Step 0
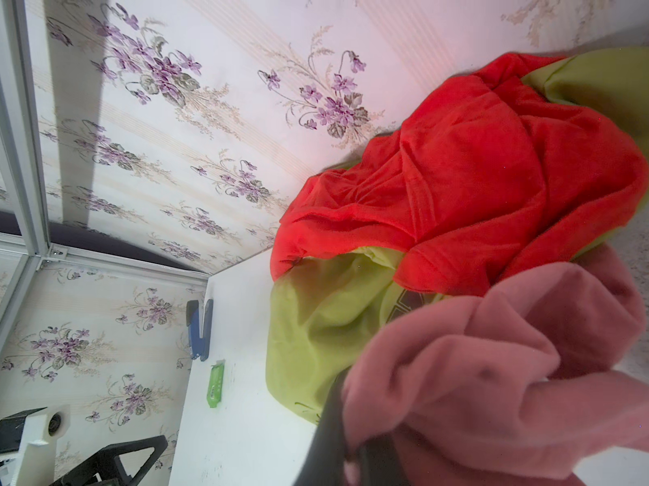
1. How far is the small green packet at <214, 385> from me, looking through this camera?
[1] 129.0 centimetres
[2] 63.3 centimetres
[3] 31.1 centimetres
[2] 63.3 centimetres
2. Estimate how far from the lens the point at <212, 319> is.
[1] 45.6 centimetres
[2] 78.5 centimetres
[2] 78.5 centimetres
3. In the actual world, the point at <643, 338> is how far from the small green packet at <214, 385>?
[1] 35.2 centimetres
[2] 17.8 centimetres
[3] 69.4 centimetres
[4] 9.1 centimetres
[3] 69.4 centimetres
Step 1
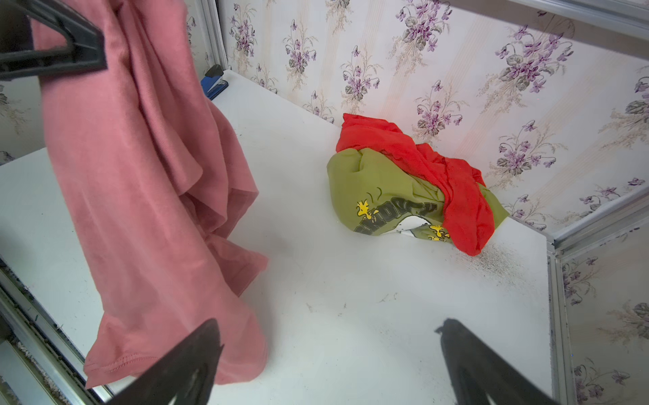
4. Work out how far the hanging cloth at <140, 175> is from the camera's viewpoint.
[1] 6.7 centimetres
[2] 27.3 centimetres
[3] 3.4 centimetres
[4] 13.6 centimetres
[4] 13.6 centimetres
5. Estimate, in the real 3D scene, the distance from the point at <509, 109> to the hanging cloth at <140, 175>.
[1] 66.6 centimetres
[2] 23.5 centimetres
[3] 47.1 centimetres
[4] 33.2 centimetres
[1] 66.6 centimetres
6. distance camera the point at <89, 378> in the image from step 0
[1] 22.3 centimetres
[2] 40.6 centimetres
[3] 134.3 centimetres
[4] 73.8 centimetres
[4] 73.8 centimetres
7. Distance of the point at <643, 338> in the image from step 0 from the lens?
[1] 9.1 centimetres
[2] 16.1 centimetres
[2] 16.1 centimetres
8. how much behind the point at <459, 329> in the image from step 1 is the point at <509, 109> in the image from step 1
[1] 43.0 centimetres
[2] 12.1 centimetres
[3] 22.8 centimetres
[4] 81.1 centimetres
[1] 43.0 centimetres
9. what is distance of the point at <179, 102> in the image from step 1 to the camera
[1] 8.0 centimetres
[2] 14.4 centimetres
[2] 14.4 centimetres
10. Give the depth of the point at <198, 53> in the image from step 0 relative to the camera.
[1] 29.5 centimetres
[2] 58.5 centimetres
[1] 29.5 centimetres
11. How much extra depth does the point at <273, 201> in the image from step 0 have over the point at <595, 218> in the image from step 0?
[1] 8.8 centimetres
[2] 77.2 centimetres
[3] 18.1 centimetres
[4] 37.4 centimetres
[4] 37.4 centimetres
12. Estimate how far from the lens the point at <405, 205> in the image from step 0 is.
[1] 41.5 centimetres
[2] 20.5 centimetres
[2] 20.5 centimetres
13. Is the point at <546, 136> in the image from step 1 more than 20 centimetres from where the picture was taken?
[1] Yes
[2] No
[1] Yes
